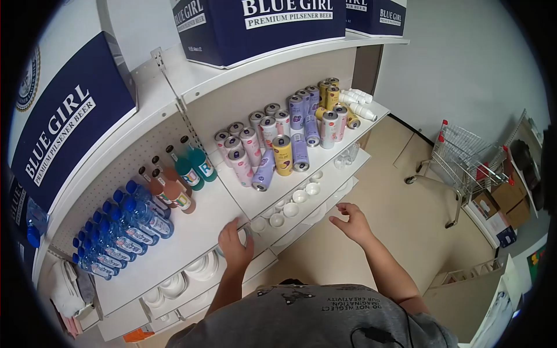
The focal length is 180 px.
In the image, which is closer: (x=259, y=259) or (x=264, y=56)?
(x=264, y=56)

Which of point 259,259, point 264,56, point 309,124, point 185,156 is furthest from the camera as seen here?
point 259,259

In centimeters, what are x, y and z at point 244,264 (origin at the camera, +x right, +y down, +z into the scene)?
(-9.7, 23.7, 39.9)

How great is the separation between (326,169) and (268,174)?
0.632 m

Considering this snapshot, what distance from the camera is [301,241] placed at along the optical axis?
1.194 m

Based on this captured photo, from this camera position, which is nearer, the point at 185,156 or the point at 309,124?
the point at 185,156

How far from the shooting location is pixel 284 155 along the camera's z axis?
535 mm

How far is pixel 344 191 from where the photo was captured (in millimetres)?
1366

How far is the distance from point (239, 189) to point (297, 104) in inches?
15.24

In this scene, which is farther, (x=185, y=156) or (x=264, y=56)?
(x=185, y=156)

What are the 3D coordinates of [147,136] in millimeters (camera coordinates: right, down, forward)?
(-405, -102, 415)

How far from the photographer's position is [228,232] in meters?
0.421

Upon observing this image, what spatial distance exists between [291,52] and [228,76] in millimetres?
120

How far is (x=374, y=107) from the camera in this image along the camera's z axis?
861 mm

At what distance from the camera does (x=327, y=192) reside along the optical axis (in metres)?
1.176

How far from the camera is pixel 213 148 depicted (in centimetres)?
60.6

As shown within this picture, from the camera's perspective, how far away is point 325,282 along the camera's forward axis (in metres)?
1.159

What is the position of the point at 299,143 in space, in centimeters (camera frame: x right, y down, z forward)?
(6.0, -9.9, 63.9)

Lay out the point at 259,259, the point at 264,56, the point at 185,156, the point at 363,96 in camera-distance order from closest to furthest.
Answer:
the point at 264,56 < the point at 185,156 < the point at 363,96 < the point at 259,259

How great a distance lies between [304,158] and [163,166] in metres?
0.468

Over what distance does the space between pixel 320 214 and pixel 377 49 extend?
1938 millimetres

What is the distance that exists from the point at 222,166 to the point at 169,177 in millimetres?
215

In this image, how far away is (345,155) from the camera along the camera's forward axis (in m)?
1.028
